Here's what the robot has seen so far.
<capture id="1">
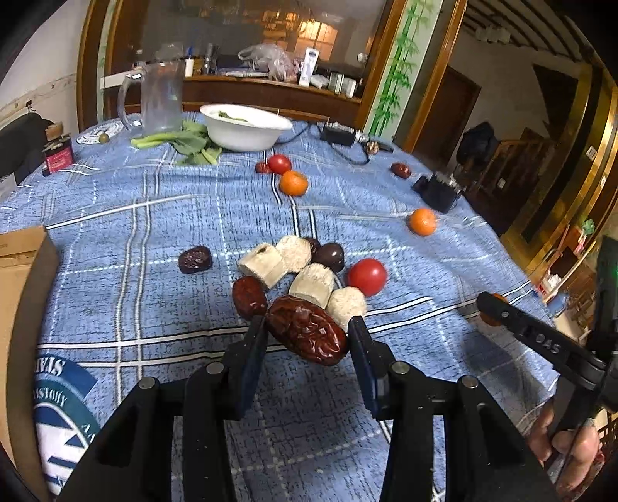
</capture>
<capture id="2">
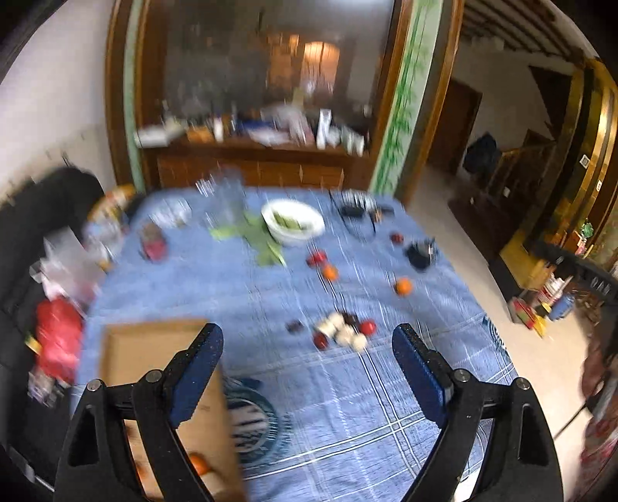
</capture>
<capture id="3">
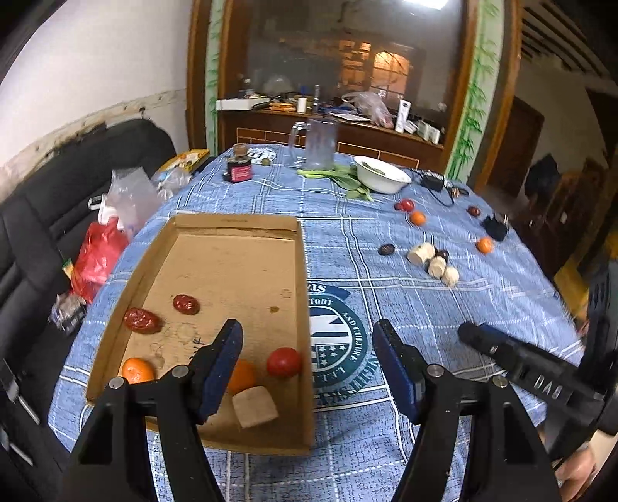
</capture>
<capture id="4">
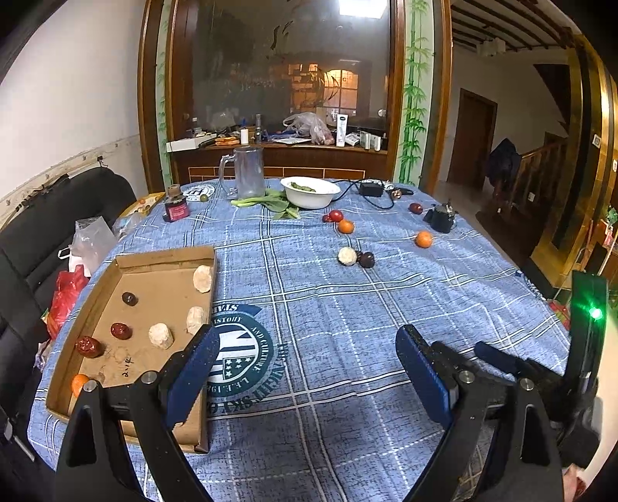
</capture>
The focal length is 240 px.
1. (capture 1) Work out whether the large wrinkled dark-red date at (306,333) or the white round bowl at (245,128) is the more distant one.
The more distant is the white round bowl.
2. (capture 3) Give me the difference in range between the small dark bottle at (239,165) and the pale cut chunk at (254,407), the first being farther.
Around 12.7 in, I think.
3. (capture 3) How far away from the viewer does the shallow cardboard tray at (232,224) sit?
Somewhere near 13.5 in.
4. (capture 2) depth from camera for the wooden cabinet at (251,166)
About 39.5 in.
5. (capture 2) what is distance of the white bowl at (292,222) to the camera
The white bowl at (292,222) sits about 22.5 in away.
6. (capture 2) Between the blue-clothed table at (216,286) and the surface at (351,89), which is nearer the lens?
The nearer one is the blue-clothed table at (216,286).
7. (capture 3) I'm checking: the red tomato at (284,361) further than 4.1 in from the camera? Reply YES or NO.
YES
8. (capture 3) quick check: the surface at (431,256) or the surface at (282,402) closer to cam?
I'd say the surface at (282,402).
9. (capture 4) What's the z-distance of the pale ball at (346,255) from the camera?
I'd say 15.1 in.
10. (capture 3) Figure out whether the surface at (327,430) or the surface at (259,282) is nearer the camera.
That's the surface at (327,430).
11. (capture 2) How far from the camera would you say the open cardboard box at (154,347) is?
Looks like 12.5 in.
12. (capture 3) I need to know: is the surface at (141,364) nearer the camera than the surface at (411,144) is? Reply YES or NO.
YES
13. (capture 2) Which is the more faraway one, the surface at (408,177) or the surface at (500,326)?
The surface at (500,326), by depth.
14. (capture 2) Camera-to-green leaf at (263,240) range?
Maybe 21.4 in.
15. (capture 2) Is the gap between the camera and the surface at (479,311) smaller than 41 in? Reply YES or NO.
YES
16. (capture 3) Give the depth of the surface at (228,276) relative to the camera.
Depth: 11.5 in.
